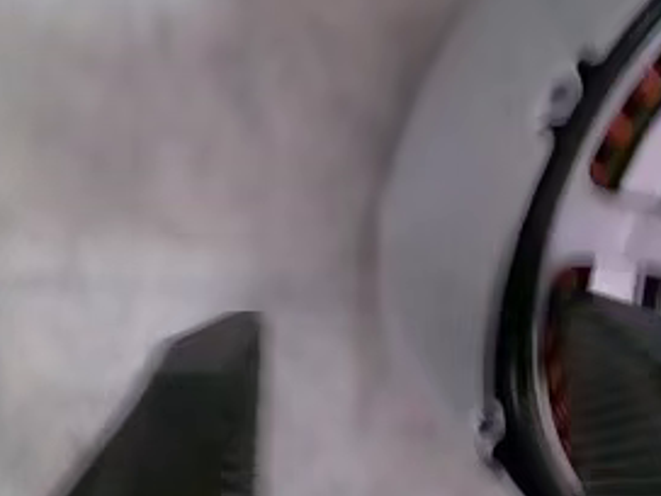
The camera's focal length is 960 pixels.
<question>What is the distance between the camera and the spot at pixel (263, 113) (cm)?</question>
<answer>Close to 11.0 cm.</answer>
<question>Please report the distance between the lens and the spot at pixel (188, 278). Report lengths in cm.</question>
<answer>Maybe 11.3 cm.</answer>
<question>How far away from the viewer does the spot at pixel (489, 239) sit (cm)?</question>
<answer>It's 9.6 cm away.</answer>
